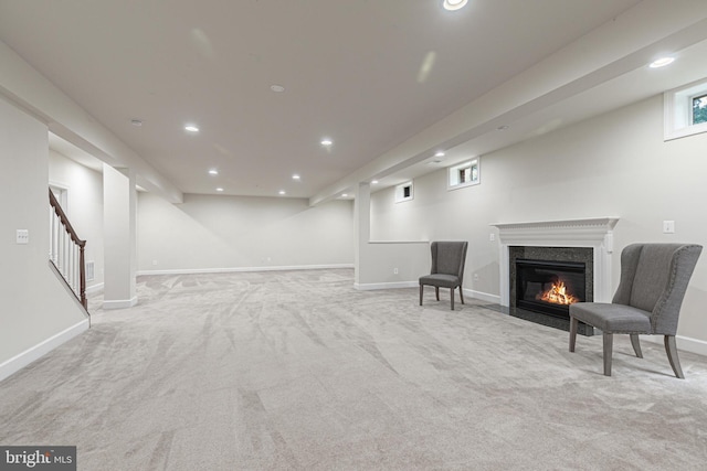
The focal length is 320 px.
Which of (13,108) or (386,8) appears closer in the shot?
(386,8)

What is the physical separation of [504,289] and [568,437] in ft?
12.0

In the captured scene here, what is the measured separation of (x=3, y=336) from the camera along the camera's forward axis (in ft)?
8.29

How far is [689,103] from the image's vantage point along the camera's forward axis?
10.5ft

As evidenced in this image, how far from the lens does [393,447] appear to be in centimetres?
164

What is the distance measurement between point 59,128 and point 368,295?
4846 mm

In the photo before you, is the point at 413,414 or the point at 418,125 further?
the point at 418,125

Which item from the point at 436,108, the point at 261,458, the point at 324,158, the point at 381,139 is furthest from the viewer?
the point at 324,158

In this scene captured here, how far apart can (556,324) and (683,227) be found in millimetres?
1615

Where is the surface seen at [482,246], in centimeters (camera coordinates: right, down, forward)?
(229, 20, 575)

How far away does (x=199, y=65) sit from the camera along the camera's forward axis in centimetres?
272

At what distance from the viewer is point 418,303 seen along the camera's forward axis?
5242mm

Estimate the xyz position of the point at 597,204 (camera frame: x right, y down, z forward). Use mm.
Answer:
(2978, -378, 3955)

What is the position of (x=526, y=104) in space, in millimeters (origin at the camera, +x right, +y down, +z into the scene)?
(1516, -1152, 2836)

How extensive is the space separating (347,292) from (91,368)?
420 cm

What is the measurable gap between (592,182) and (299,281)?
6090mm

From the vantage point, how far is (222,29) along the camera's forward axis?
224 centimetres

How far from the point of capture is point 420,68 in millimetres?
2803

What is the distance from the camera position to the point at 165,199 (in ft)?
29.7

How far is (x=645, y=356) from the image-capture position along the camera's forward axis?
2924 mm

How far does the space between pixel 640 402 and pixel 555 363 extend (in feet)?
2.20

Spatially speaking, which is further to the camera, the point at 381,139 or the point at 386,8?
the point at 381,139

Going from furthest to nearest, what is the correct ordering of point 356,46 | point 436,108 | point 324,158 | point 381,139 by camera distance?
point 324,158 > point 381,139 > point 436,108 > point 356,46
